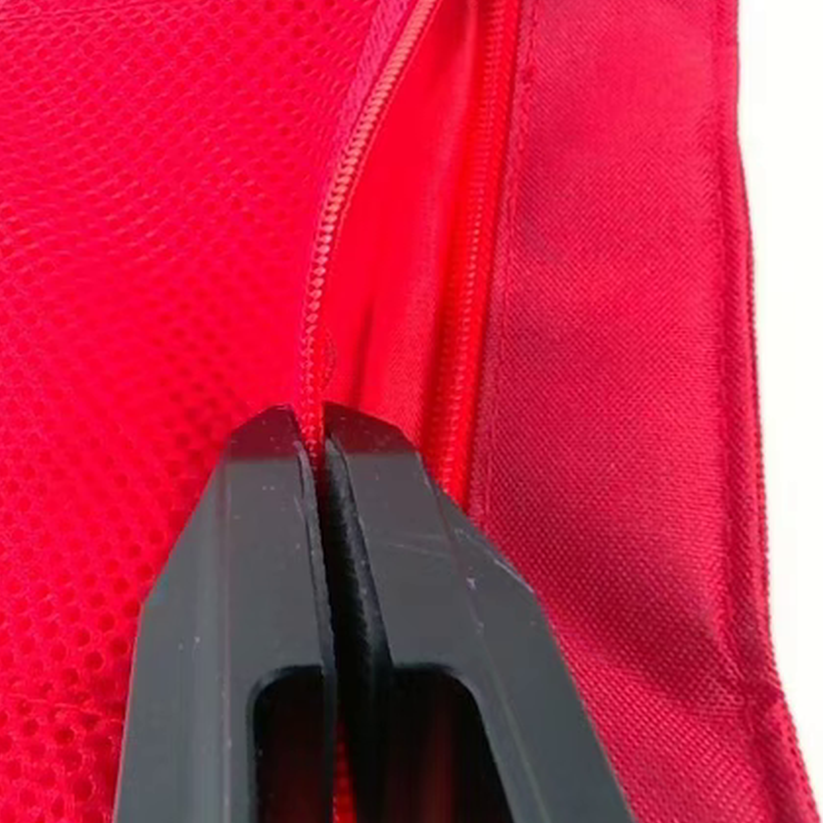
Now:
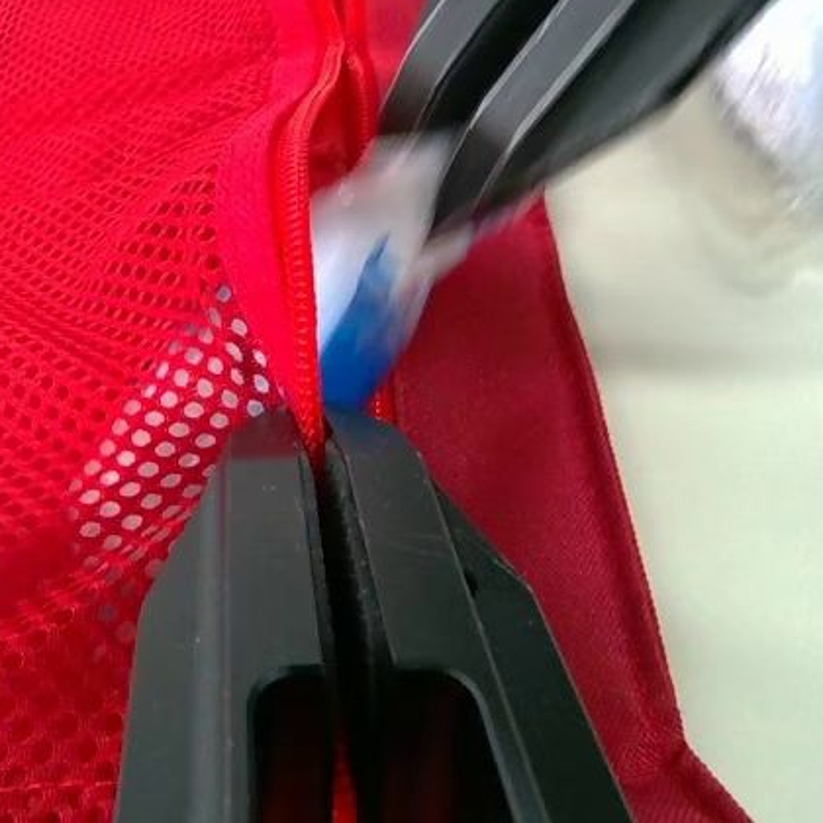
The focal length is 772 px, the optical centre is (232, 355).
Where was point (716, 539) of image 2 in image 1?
out of view
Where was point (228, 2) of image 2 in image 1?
out of view
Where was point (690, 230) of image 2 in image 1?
out of view
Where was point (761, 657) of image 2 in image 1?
out of view
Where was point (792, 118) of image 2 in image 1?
out of view
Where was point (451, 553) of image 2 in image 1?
on the gripper
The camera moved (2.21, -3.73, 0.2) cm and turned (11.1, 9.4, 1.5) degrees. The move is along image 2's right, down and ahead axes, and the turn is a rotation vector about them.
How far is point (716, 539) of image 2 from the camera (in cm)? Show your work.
Match in image 1: out of view, so can't triangulate
Depth by eye ≈ 10.9 cm
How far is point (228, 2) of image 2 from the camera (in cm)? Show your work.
Match in image 1: out of view, so can't triangulate
Depth by eye ≈ 19.4 cm
